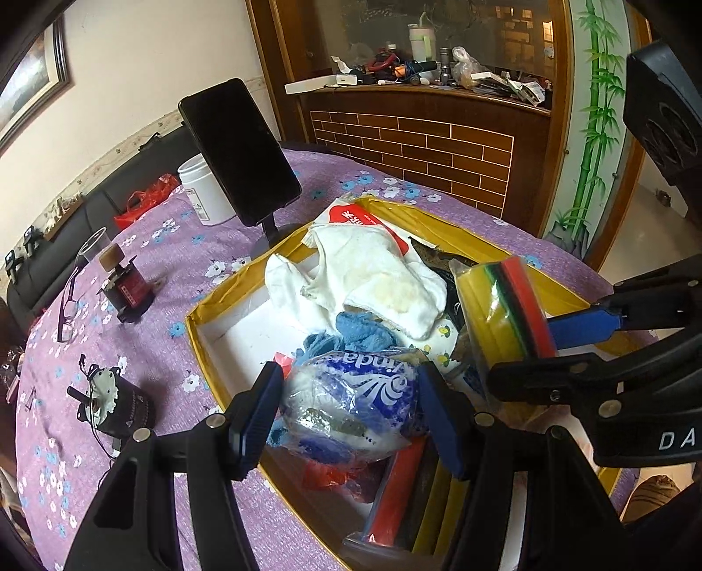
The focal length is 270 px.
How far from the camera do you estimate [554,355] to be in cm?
10.2

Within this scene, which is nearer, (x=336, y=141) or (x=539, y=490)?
(x=539, y=490)

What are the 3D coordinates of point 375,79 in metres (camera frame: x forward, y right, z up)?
(0.790, 0.097, 0.828)

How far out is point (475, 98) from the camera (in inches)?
22.12

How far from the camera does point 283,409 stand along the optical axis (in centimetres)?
10.2

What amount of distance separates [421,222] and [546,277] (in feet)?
0.428

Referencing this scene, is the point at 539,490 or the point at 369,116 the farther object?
the point at 369,116

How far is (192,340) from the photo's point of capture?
0.600 feet

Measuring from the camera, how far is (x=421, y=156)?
842 mm

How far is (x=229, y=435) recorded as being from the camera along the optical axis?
0.069 metres

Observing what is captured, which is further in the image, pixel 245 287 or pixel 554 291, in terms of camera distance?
pixel 245 287

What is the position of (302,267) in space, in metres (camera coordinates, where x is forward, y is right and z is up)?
(0.263, -0.046, 0.028)

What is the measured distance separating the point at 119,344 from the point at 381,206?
0.353 m

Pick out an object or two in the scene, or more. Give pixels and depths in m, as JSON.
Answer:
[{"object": "blue towel", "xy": [356, 330], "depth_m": 0.158}, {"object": "stand", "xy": [269, 230], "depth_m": 0.310}, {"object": "purple flowered tablecloth", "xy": [172, 406], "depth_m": 0.190}, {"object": "blue-and-white Vinda tissue pack", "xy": [356, 404], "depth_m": 0.101}]

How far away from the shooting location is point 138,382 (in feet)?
0.673

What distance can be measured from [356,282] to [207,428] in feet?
0.476

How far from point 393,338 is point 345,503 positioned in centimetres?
11.2

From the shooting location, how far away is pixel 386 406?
10.2 centimetres
